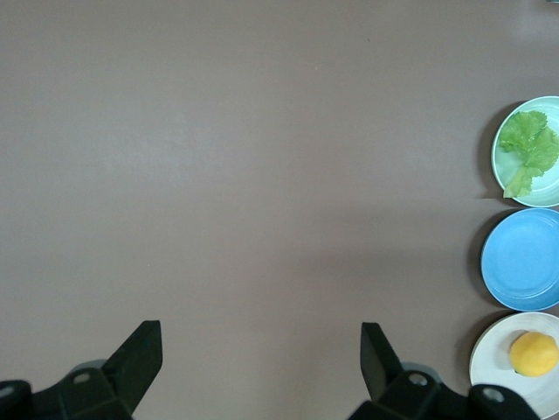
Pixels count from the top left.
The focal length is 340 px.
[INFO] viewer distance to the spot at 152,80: 23.6in
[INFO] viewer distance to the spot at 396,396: 3.8in
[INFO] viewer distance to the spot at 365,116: 24.3in
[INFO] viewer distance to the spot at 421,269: 25.6in
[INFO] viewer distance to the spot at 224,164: 24.4in
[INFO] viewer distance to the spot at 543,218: 25.0in
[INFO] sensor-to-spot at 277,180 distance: 24.6in
